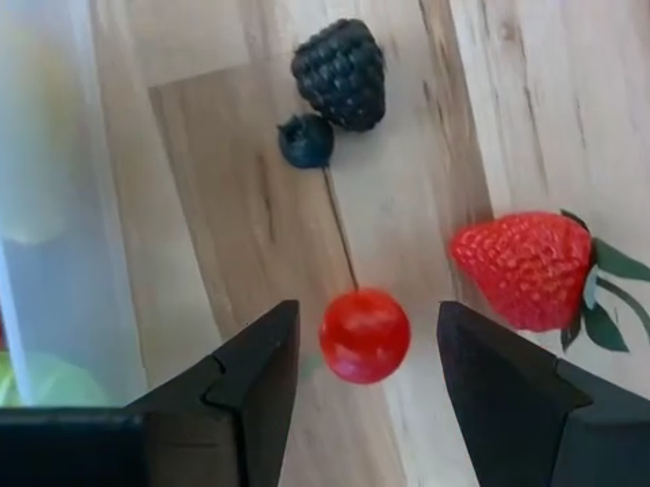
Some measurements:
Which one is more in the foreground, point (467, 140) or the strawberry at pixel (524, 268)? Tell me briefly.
The strawberry at pixel (524, 268), it seems.

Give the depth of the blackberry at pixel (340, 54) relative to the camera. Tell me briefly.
About 101 millimetres.

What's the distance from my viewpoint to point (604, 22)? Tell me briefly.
Point (604, 22) sits about 122 millimetres away.

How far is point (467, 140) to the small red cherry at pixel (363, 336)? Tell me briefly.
It comes to 63 millimetres.

